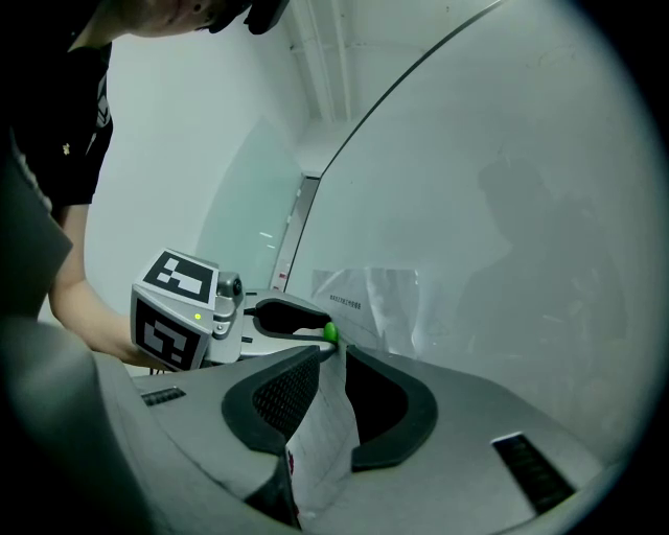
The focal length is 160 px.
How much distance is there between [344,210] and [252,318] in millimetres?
227

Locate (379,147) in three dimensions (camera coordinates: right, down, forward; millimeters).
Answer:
(74, -193, 217)

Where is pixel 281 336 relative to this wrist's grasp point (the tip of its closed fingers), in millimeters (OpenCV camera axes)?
(-43, 14, 30)

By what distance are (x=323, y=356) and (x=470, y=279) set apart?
0.149 m

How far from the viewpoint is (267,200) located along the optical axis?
1343mm

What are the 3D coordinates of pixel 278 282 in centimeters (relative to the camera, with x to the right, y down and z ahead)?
(-66.6, 19.8, 180.1)

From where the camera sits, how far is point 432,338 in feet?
0.259

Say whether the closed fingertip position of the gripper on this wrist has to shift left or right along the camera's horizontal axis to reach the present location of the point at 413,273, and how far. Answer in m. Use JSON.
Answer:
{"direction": "right", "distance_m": 0.064}

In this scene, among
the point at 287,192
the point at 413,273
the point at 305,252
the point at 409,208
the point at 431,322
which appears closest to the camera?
the point at 431,322

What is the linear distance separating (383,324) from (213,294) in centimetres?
13.7

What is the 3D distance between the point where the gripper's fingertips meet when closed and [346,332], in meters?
0.058

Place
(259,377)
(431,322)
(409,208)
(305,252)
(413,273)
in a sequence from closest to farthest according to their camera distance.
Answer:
(259,377) → (431,322) → (413,273) → (409,208) → (305,252)

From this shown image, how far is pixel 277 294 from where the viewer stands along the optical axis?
19.4cm

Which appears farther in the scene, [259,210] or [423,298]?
[259,210]

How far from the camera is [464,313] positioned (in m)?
0.067

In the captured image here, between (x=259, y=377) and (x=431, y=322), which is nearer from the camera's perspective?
(x=259, y=377)

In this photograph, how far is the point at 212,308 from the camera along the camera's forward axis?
3.78 inches

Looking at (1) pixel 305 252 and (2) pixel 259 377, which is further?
(1) pixel 305 252

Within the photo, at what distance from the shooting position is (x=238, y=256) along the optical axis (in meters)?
1.196

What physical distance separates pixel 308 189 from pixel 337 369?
197.2cm

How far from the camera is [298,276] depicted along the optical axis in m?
0.476

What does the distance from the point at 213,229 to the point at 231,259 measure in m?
0.282

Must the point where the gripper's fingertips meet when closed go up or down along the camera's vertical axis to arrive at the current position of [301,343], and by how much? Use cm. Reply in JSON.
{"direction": "down", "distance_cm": 2.0}

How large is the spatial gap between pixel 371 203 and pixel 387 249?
8.4 centimetres

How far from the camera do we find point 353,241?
0.684 ft

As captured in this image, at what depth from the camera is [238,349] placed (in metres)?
0.107

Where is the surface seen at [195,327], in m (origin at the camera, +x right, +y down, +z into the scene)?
(-0.087, 0.039, 0.076)
